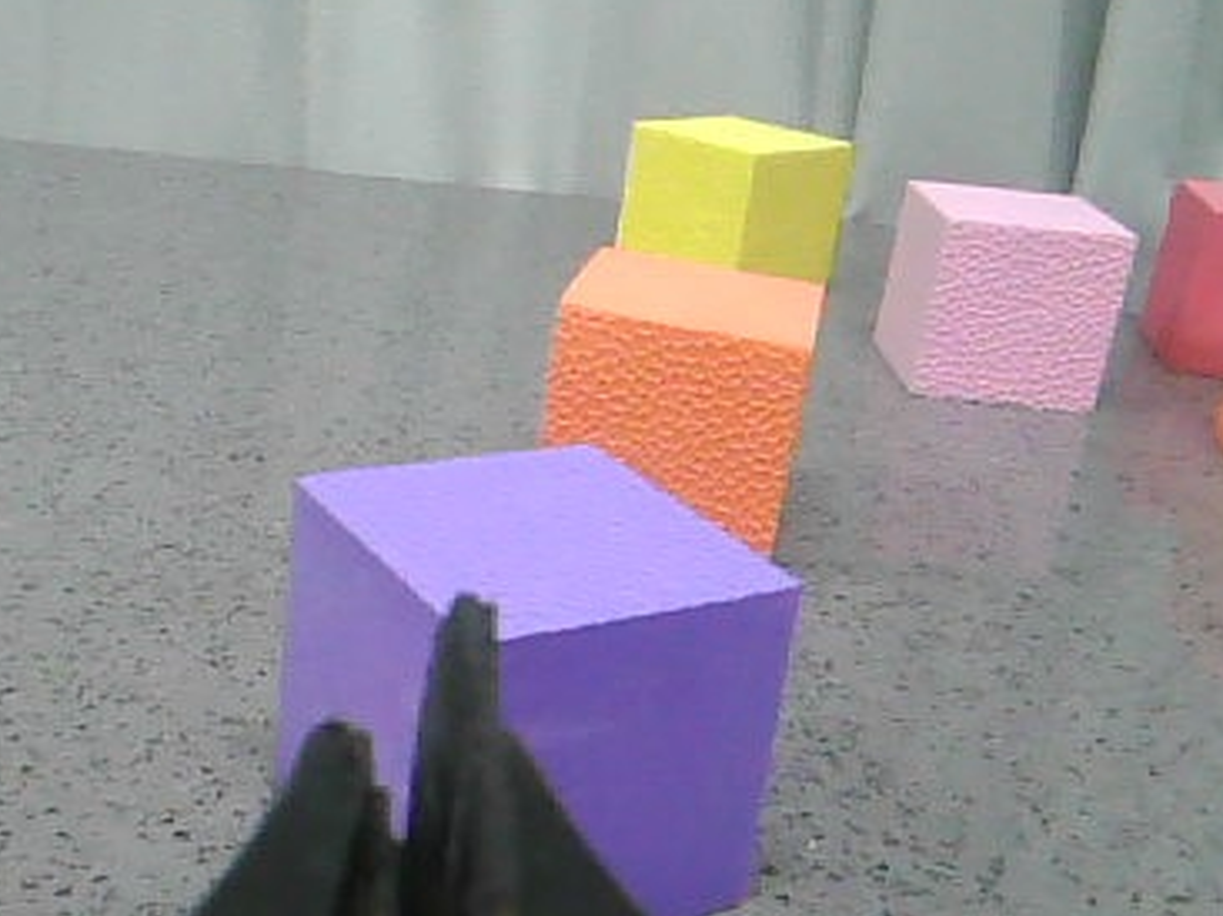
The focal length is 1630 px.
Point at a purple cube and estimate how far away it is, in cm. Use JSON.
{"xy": [646, 626], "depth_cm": 23.8}
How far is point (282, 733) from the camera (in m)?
0.29
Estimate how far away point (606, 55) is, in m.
0.76
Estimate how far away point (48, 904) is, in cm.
25.5
